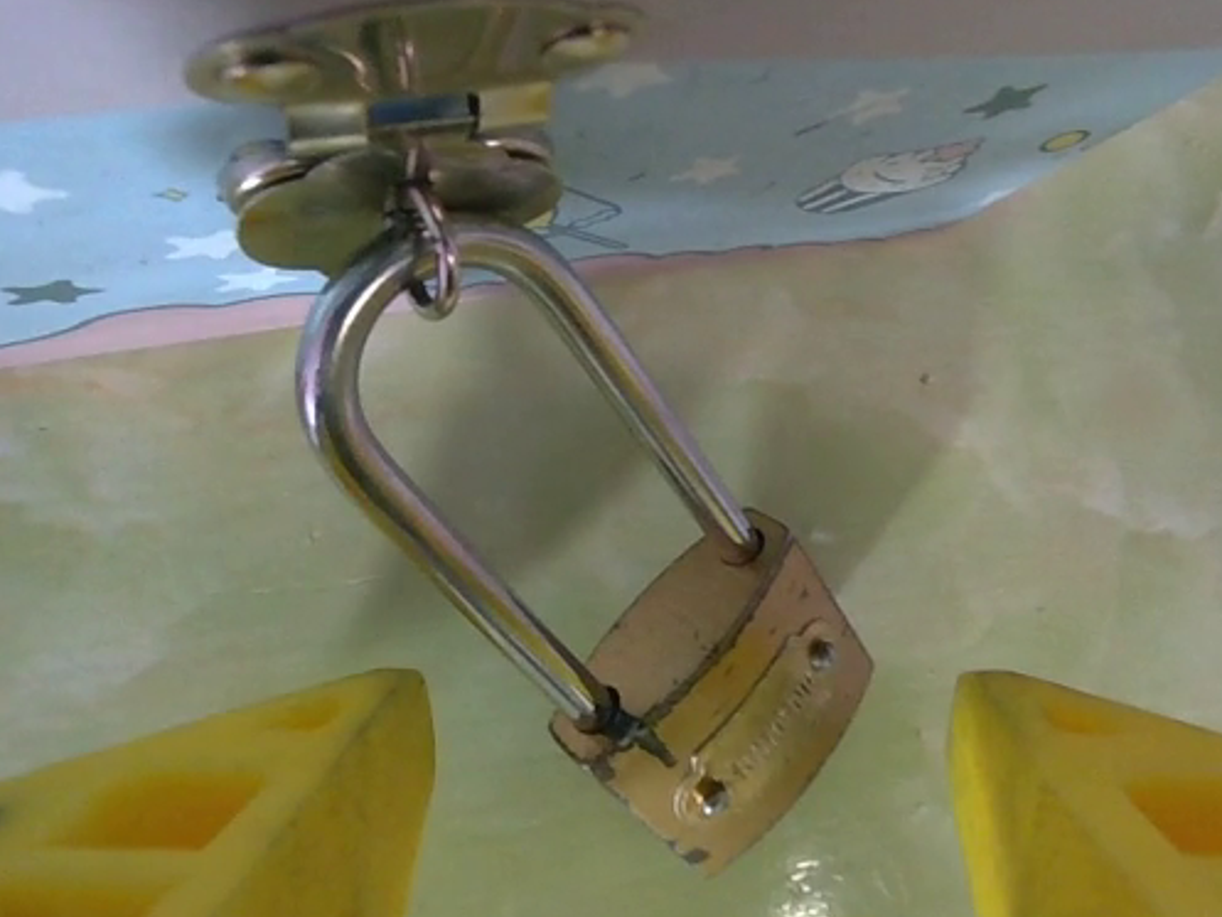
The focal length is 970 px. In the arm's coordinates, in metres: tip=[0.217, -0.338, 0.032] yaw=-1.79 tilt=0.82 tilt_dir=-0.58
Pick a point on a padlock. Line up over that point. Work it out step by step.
Padlock: at (719, 699)
Where the gripper would land: (689, 660)
Gap right in the image ≈ 0.002 m
Gap up in the image ≈ -0.003 m
Image right, in the arm's axes = (cos(yaw), sin(yaw)) = (cos(-1.79), sin(-1.79)) = (-0.217, -0.976)
Image up, in the arm's axes = (-sin(yaw), cos(yaw)) = (0.976, -0.217)
Move = gap right × image right + gap up × image up = 0.002 × (-0.217, -0.976) + (-0.003) × (0.976, -0.217) = (-0.003, -0.001) m
New position = tip + move = (0.217, -0.338) + (-0.003, -0.001) = (0.214, -0.339) m
Distance to move = √((-0.003)² + (-0.001)²) = 0.003 m
Already lined up (within 0.02 m)? 0.003 < 0.02, so yes
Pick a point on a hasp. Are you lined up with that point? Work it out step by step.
Hasp: at (394, 65)
Where the gripper would land: (689, 660)
Gap right in the image ≈ -0.034 m
Gap up in the image ≈ 0.033 m
Image right, in the arm's axes = (cos(yaw), sin(yaw)) = (cos(-1.79), sin(-1.79)) = (-0.217, -0.976)
Image up, in the arm's axes = (-sin(yaw), cos(yaw)) = (0.976, -0.217)
Move = gap right × image right + gap up × image up = -0.034 × (-0.217, -0.976) + 0.033 × (0.976, -0.217) = (0.040, 0.026) m
New position = tip + move = (0.217, -0.338) + (0.040, 0.026) = (0.257, -0.312) m
Distance to move = √(0.040² + 0.026²) = 0.048 m
Lined up (within 0.02 m)? 0.048 ≥ 0.02, so no
